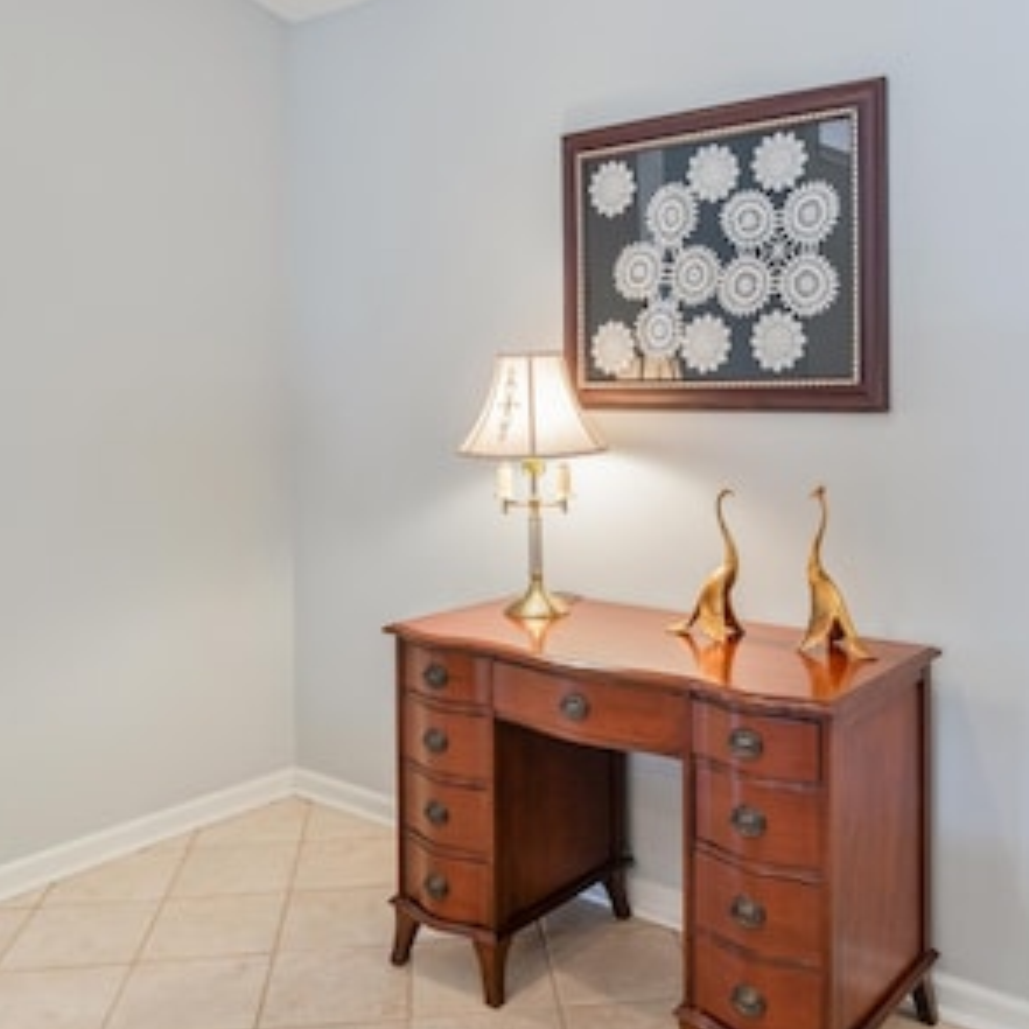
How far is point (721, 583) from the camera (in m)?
2.20
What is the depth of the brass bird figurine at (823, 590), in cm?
203.9
